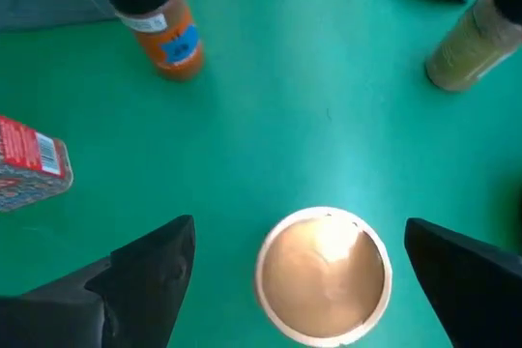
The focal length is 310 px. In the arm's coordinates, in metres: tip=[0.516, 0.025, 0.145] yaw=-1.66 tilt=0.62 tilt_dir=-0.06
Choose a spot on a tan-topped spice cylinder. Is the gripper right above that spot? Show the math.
Tan-topped spice cylinder: pixel (324, 270)
Going straight down, the gripper lands at: (300, 234)
Offset right in the picture: about 0.010 m
Offset up in the picture: about -0.015 m
Picture right, in the arm's axes = (cos(yaw), sin(yaw)) = (cos(-1.66), sin(-1.66)) = (-0.089, -0.996)
Picture up, in the arm's axes = (-sin(yaw), cos(yaw)) = (0.996, -0.089)
Move = offset right * picture right + offset up * picture up = 0.010 * (-0.089, -0.996) + (-0.015) * (0.996, -0.089) = (-0.016, -0.009) m
New position = tip + move = (0.516, 0.025) + (-0.016, -0.009) = (0.500, 0.016) m
Distance to move = sqrt((-0.016)^2 + (-0.009)^2) = 0.018 m
Lined up (within 0.02 m)? 0.018 < 0.02, so yes
